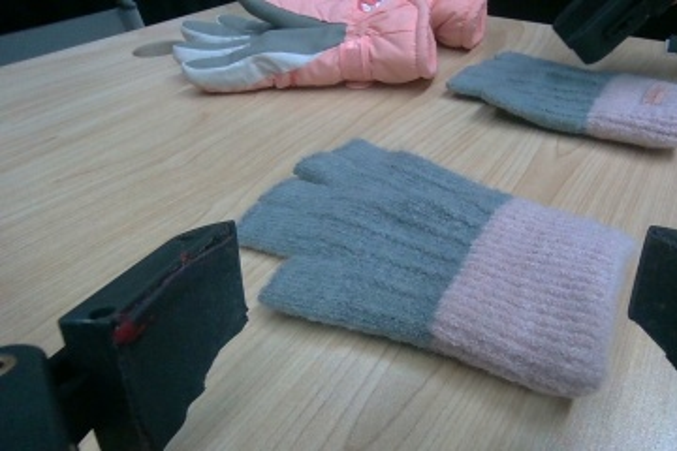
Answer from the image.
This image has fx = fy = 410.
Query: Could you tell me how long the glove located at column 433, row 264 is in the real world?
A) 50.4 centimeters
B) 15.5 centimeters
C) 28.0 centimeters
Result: B)
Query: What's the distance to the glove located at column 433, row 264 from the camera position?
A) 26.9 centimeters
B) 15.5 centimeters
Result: B)
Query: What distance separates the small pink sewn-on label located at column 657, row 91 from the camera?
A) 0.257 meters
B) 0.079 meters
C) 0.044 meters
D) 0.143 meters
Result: A)
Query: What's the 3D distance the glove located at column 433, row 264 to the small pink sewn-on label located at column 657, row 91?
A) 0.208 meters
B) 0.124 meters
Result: A)
